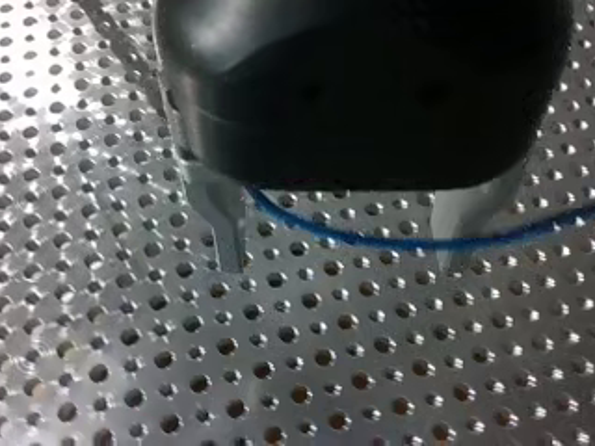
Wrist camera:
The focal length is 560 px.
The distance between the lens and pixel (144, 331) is 10.2 inches.
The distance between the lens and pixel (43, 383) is 9.8 inches.
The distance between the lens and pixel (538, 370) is 10.0 inches.
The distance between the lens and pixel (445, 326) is 10.4 inches.
